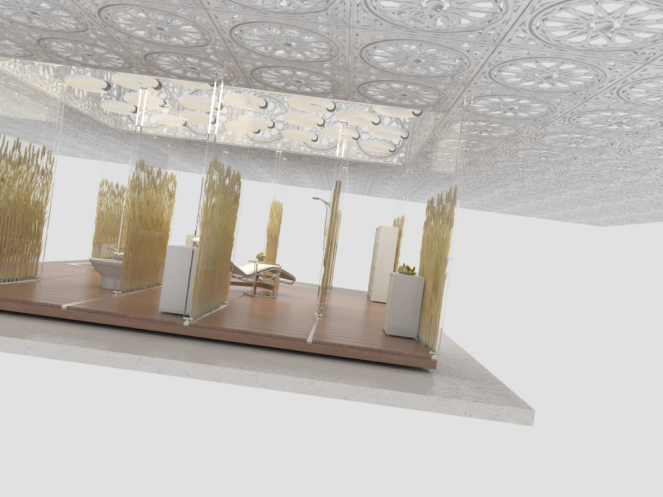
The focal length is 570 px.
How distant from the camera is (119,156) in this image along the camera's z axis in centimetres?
1263

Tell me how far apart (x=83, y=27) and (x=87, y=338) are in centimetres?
310

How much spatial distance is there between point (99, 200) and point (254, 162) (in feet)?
13.3

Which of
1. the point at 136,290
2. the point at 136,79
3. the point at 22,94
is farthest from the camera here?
the point at 136,79

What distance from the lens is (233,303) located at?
25.5 feet

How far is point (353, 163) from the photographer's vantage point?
12.4 meters

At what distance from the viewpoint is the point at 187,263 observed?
6132mm

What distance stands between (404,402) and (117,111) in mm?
9043

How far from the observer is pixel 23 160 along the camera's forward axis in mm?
6844

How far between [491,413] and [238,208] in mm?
4154

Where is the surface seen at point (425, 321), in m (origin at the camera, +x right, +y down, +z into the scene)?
(1.03, 0.79, 6.26)

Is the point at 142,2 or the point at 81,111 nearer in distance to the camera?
the point at 142,2

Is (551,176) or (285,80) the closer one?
(285,80)

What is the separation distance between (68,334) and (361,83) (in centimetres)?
397

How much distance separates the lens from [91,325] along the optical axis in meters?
5.82

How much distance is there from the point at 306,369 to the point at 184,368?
106 cm

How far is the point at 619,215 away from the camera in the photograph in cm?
1548

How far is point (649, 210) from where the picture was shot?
1368 cm

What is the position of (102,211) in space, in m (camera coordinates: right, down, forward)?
(-4.84, -0.79, 12.14)

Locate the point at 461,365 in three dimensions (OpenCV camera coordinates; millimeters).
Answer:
(1444, 1294, 6356)

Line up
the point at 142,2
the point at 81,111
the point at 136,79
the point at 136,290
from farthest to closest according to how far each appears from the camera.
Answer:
1. the point at 81,111
2. the point at 136,79
3. the point at 136,290
4. the point at 142,2

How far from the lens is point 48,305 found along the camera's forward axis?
19.0 feet

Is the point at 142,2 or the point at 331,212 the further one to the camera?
the point at 331,212
